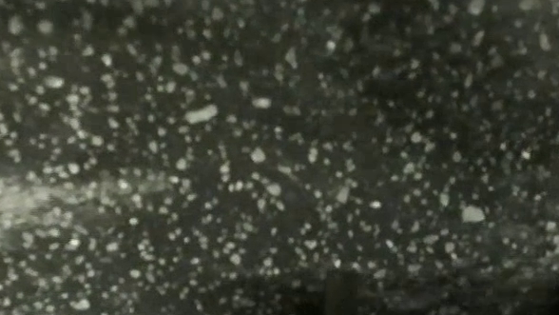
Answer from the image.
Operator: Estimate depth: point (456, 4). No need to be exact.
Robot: Somewhere near 14 cm.
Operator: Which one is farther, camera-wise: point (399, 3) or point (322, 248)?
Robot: That would be point (322, 248).
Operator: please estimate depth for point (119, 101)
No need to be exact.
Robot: 15 cm or so.
